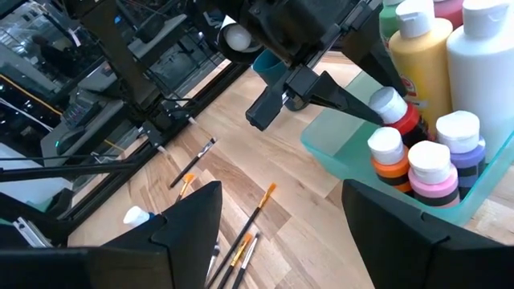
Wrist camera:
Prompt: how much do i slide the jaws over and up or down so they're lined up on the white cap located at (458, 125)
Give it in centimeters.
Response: Right 13.7cm / up 0.1cm.

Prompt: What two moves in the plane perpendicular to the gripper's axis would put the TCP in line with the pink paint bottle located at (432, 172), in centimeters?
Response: Right 11.2cm / down 2.9cm.

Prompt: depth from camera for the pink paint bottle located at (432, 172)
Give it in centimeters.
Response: 18.6cm.

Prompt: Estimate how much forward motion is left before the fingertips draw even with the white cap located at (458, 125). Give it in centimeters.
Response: 9.1cm.

